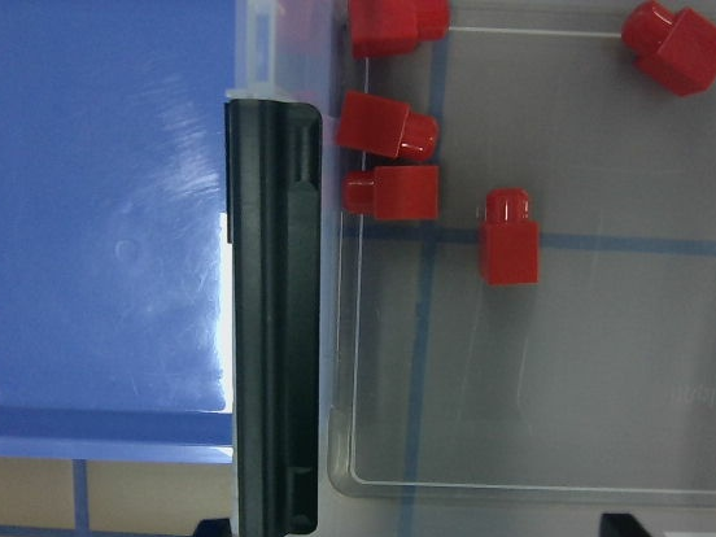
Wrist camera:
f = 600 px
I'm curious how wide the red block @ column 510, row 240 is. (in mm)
My estimate is 34 mm.

